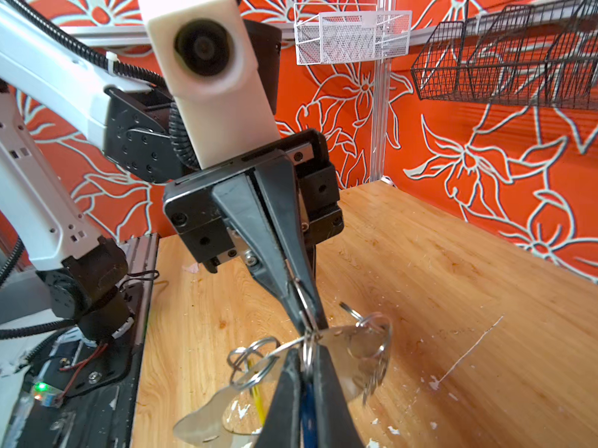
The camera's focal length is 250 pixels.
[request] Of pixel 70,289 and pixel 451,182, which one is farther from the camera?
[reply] pixel 451,182
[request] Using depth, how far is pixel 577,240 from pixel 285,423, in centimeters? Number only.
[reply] 64.6
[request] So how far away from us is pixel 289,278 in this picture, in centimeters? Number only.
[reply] 10.6
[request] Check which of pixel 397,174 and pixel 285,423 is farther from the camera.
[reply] pixel 397,174
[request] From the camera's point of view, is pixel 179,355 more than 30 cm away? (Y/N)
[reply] Y
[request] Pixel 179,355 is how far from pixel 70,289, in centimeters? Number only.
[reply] 16.3
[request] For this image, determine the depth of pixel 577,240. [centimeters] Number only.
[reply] 44.7
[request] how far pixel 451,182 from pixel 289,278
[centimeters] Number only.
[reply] 70.0
